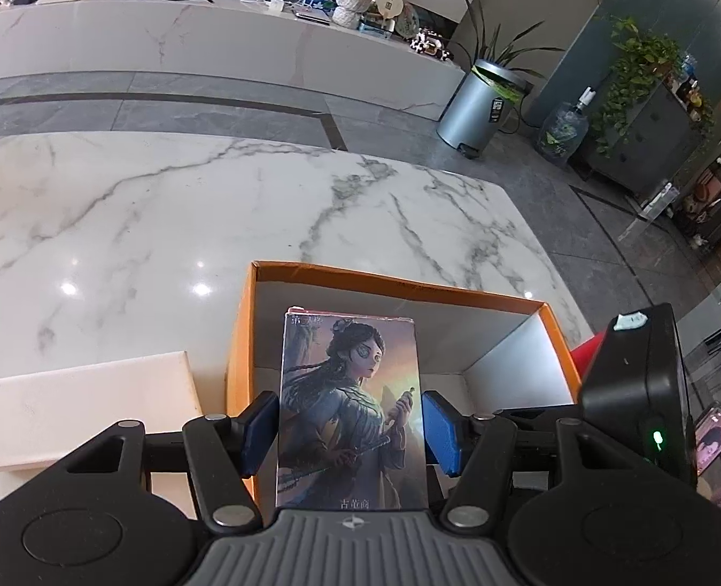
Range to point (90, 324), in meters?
0.247 m

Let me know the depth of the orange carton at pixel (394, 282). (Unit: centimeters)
22.3 cm

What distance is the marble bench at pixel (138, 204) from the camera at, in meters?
0.331 m

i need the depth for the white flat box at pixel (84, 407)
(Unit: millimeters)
188 mm

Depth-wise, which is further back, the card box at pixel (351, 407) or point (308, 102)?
point (308, 102)

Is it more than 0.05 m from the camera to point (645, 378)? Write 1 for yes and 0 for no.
1

